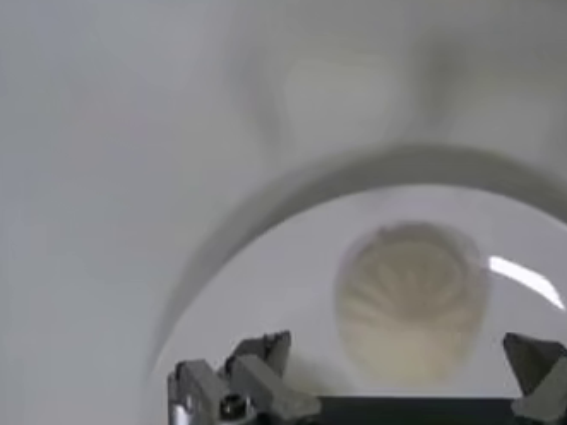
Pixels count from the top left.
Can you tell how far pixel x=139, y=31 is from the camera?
0.334 meters.
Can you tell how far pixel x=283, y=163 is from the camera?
0.327 meters.
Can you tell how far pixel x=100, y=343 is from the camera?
0.338 meters.
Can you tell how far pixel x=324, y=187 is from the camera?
0.325 meters.
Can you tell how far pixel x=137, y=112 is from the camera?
0.335 meters.
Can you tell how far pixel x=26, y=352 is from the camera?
0.342 meters.
